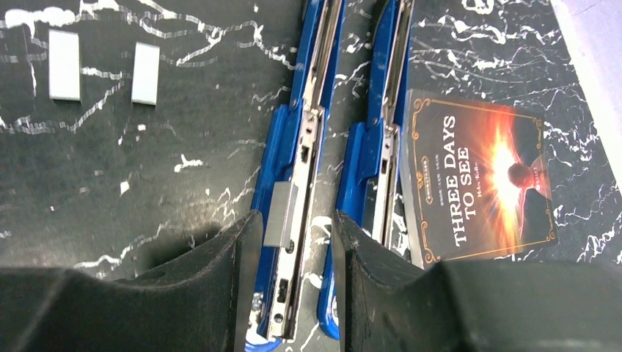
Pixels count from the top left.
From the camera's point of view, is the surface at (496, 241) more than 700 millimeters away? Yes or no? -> No
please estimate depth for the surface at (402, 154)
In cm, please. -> It's about 25.7 centimeters away.
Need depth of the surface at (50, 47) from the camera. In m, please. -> About 0.157 meters.
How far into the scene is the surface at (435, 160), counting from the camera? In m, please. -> Its depth is about 0.267 meters.
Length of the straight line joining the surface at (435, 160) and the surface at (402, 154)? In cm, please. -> Approximately 3.3 centimeters.
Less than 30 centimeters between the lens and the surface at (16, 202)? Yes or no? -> Yes
